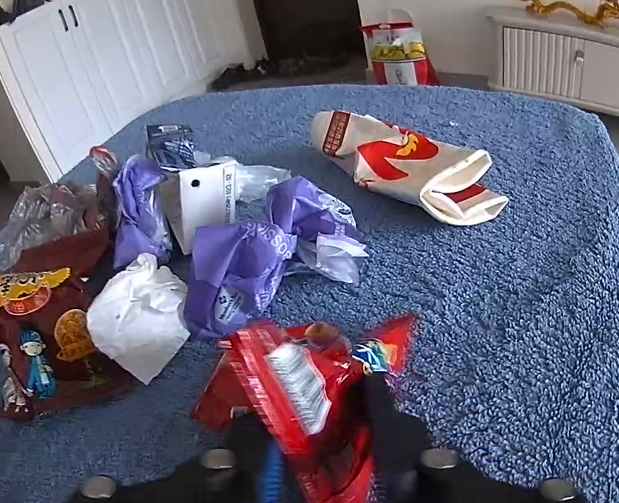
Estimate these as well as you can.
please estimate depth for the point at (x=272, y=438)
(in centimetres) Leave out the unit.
8.6

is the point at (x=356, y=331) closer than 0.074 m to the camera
No.

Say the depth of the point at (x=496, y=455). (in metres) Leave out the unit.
0.112

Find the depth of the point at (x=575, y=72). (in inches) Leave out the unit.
39.7

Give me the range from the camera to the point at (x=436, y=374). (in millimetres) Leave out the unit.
144

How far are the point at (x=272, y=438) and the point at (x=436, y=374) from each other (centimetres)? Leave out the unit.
8.3

